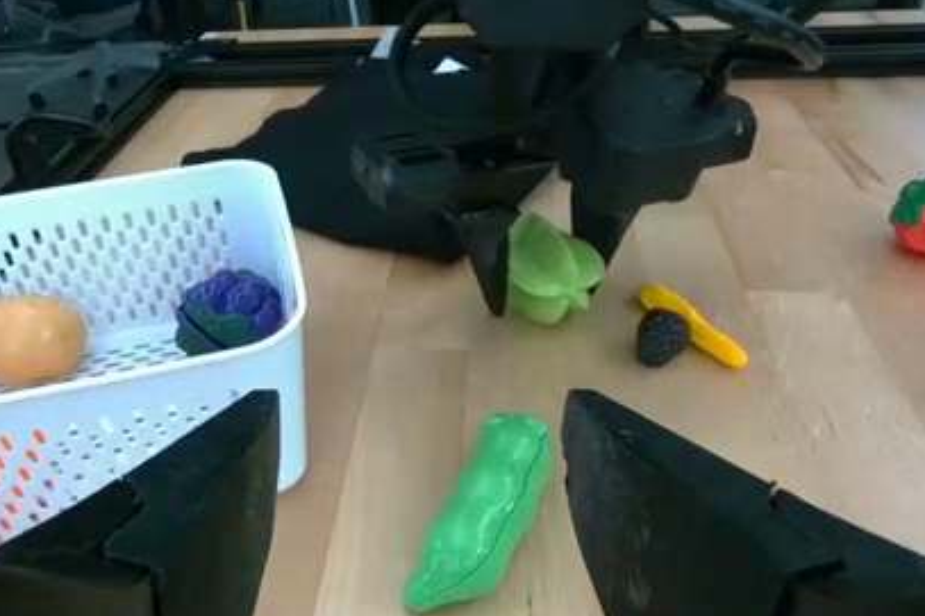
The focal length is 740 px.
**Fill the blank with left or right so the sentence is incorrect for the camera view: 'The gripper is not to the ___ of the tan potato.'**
right

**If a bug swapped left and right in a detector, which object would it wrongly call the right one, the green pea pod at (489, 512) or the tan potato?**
the tan potato

